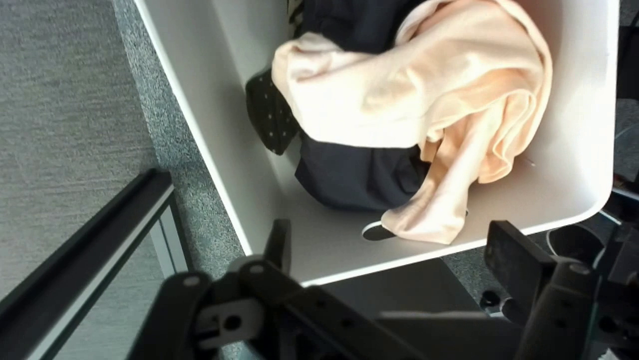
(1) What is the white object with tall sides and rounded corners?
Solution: A plastic bin
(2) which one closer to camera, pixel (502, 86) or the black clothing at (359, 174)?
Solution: Pixel (502, 86).
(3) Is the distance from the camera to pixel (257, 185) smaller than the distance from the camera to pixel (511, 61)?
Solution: No.
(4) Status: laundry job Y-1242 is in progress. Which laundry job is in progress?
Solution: Y-1242
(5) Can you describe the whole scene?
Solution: A white plastic bin sits on a grey floor with crumpled peach and dark fabric inside it. Black gripper parts reach in from the bottom of the view. A dark bar with a light edge is at the lower left, and some cables and dark objects are at the right.
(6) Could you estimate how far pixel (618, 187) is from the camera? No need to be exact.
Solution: Approx. 312 mm.
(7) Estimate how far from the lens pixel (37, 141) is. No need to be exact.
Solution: Approx. 1085 mm.
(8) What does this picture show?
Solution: A robot gripper is held over a white bin that has peach and dark clothing in it.
